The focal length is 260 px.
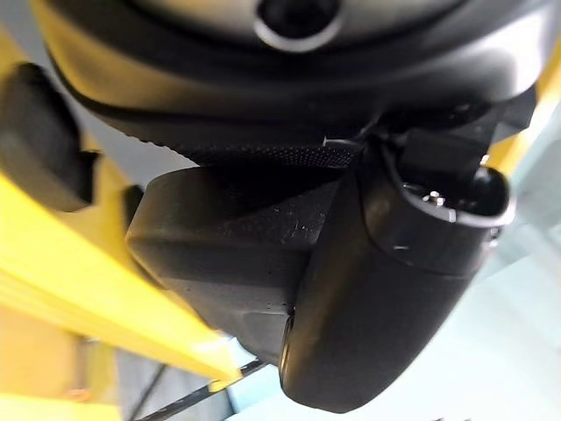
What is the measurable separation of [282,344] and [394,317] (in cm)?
5.4

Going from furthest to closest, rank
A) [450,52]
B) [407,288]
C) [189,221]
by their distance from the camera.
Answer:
[189,221] > [407,288] > [450,52]

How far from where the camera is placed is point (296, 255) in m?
0.08

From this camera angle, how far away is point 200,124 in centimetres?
5.6

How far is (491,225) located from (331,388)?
0.08m

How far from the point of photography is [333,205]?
0.07m

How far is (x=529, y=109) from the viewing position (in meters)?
0.05

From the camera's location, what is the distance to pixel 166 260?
0.09 metres

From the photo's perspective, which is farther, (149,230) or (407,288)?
(149,230)

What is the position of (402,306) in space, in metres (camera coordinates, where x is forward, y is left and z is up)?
(0.065, -0.027, -0.021)

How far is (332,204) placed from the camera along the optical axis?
0.07 m

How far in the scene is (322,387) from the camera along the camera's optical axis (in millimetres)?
96

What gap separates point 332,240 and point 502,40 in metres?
0.05

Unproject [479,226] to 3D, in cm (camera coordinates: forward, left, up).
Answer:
(5.1, -3.6, -0.1)

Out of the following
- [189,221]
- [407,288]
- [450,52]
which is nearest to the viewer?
[450,52]

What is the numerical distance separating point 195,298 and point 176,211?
0.04 meters

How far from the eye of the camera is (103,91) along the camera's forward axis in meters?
0.05

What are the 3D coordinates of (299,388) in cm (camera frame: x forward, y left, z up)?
(10.0, -0.2, -6.2)

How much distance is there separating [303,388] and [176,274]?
6.3 cm

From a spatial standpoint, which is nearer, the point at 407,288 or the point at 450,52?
the point at 450,52

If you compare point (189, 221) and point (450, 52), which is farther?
point (189, 221)

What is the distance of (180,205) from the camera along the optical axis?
0.296 ft
